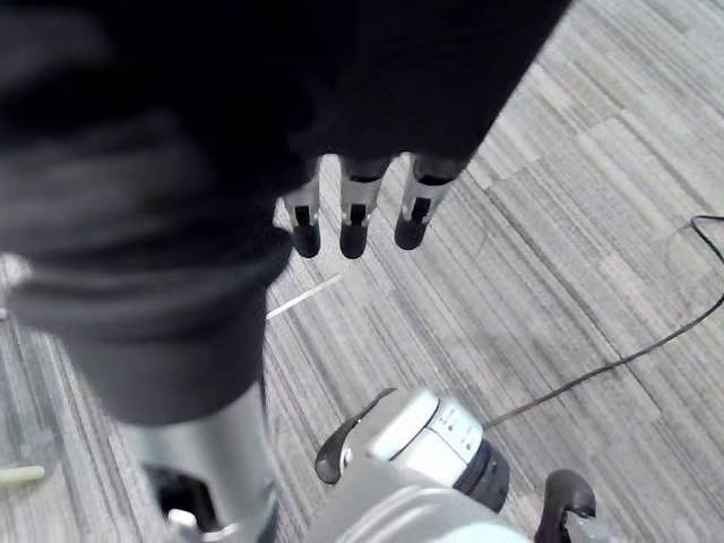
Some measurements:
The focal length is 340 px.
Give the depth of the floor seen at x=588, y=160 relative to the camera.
60.1 centimeters
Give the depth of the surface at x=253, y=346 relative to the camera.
6.8 centimeters
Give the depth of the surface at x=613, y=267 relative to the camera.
55.4 centimeters
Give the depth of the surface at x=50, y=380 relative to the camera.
64.3 centimeters
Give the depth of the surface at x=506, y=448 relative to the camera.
52.3 centimeters
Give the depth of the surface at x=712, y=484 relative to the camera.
47.0 centimeters
